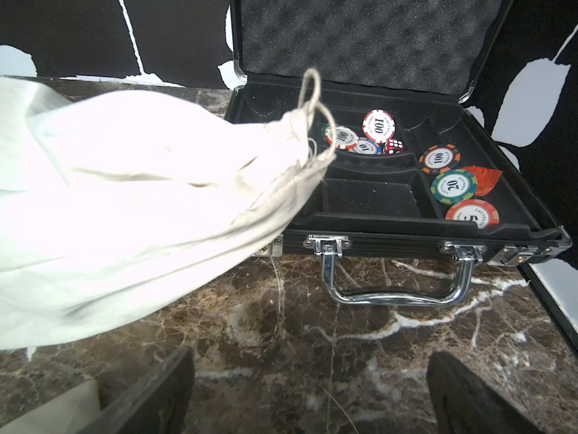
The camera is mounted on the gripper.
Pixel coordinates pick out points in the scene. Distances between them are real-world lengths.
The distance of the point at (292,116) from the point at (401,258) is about 6 in.
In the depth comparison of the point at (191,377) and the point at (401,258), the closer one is the point at (191,377).
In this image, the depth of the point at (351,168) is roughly 10 in.
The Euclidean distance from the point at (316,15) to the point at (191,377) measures 13 in.
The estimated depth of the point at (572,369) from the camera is 6 in.
